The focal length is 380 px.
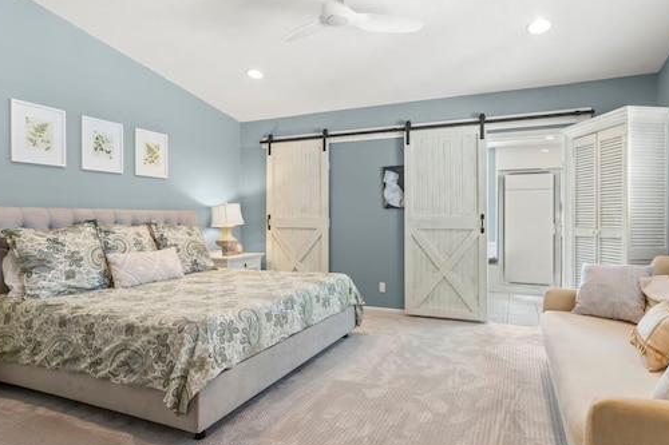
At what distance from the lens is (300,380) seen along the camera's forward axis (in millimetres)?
2872

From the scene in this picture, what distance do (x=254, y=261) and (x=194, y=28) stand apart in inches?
105

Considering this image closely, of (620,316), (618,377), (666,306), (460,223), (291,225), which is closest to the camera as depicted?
(618,377)

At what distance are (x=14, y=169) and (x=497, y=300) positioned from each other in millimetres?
5457

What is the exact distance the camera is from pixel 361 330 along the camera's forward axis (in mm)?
4001

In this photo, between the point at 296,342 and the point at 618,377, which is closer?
the point at 618,377

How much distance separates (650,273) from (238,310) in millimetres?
2852

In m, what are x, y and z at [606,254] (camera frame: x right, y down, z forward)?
(2.41, 0.28, 3.20)

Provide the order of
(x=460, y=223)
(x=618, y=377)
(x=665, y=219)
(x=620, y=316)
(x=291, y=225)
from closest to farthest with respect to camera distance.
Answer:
(x=618, y=377), (x=620, y=316), (x=665, y=219), (x=460, y=223), (x=291, y=225)

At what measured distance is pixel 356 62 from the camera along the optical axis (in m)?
3.84

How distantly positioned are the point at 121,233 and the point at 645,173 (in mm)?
4511

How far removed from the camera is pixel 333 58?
149 inches

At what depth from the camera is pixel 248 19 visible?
10.8 ft

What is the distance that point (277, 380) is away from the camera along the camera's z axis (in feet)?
8.99

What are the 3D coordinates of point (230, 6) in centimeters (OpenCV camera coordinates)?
(-82, -174, 312)

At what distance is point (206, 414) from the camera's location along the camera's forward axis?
83.3 inches

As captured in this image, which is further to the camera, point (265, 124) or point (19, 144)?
point (265, 124)

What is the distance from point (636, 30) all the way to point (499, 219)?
3359 mm

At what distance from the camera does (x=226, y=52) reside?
12.7 ft

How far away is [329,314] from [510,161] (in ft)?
13.5

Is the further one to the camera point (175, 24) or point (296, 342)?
point (175, 24)

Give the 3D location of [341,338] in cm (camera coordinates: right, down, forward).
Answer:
(9, 112, 372)

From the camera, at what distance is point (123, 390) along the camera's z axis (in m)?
2.29
